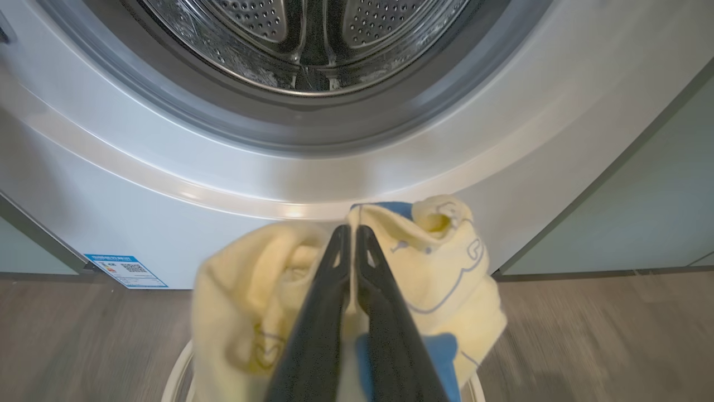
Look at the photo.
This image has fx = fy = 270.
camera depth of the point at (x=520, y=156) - 9.3 inches
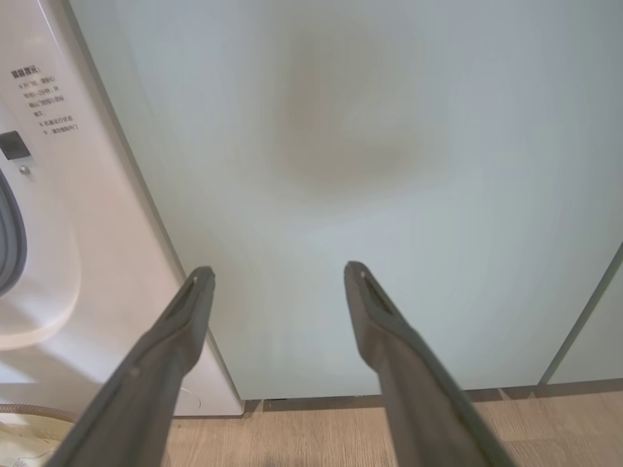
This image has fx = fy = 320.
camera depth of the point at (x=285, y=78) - 8.2 inches
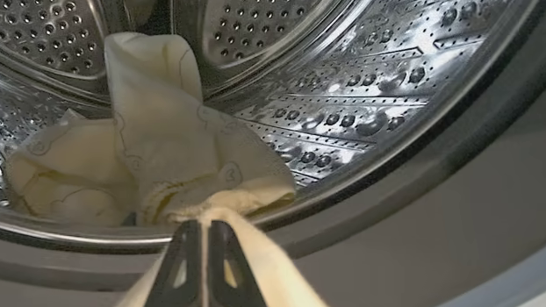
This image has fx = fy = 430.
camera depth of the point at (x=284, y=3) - 16.3 inches
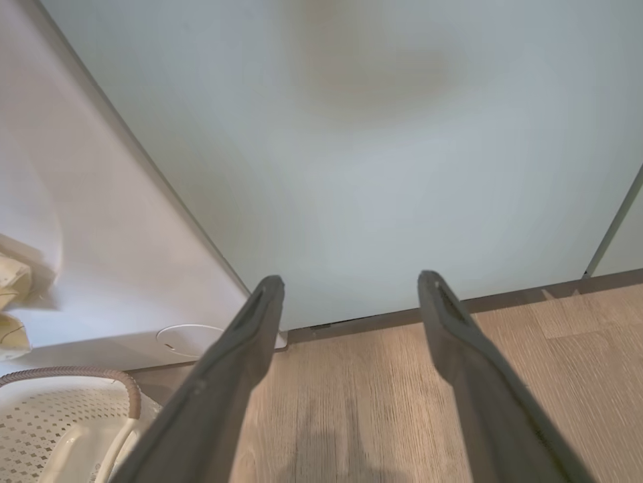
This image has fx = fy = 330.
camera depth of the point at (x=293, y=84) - 8.6 inches
